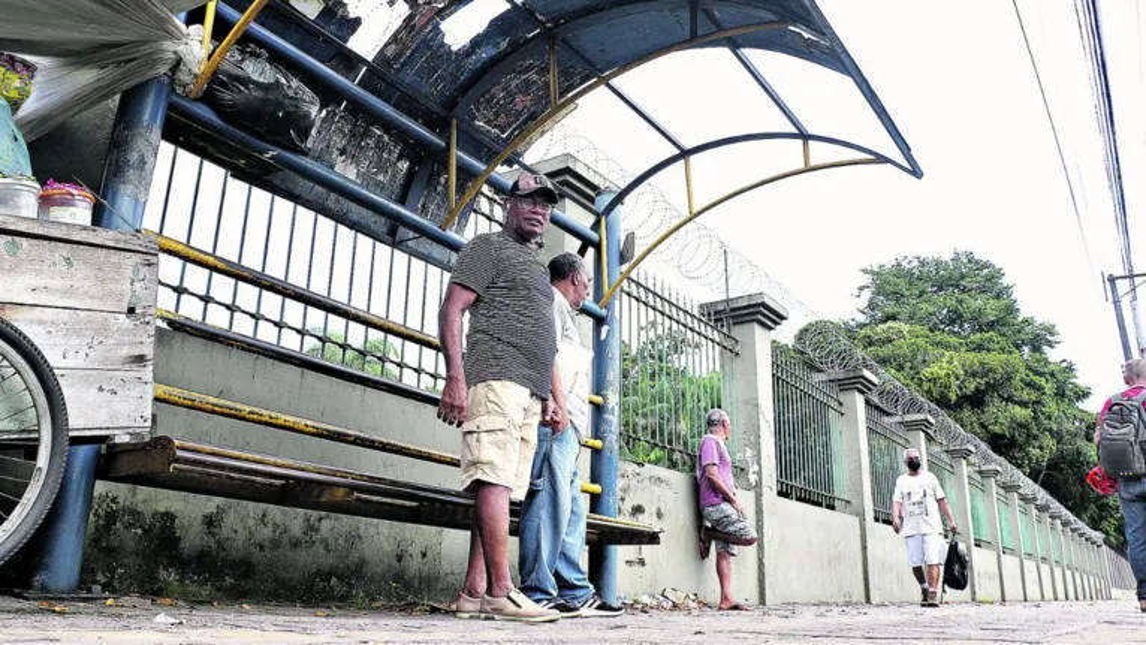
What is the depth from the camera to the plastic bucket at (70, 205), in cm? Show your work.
Opposite edges: (39, 196), (94, 205)
True size across the line of sight ≈ 17.6 cm
Size in the image = √((94 - 39)² + (205 - 196)²) = 56 px
Focal length ≈ 900 px
Depth = focal length · true size / size in the image = 900 · 17.6 / 56 = 282.9 cm
